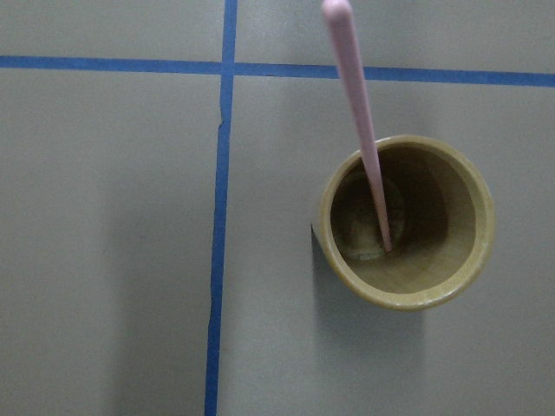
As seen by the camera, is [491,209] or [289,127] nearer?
[491,209]

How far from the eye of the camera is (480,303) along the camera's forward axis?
1.030 ft

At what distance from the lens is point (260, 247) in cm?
31.9

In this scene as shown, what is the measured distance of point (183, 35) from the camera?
1.045 ft

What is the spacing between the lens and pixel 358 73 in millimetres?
132

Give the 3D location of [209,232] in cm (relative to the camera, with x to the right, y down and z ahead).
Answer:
(-5.5, 2.1, 32.0)

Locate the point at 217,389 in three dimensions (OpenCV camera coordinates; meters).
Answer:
(-0.049, 0.147, 0.321)

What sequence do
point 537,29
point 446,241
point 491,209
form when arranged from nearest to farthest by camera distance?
point 491,209, point 446,241, point 537,29

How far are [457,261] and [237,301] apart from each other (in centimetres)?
17.8

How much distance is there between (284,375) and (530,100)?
290 millimetres

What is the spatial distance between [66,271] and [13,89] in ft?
0.50

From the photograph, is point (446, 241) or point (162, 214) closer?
point (446, 241)

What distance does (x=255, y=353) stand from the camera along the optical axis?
1.049ft

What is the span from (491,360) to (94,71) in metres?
0.39

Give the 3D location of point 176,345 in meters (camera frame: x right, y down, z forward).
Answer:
(-0.082, 0.111, 0.321)

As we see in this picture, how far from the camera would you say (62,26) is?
32.1 cm

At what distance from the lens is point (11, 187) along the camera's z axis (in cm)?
32.3

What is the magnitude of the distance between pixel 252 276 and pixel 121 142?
15.0 centimetres

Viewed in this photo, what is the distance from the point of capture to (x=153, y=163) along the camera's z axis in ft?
1.05

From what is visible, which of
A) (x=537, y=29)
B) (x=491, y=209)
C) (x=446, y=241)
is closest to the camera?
(x=491, y=209)

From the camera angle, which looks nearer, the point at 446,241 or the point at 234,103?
the point at 446,241

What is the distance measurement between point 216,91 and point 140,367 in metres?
0.23

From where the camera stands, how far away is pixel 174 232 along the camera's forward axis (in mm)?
321
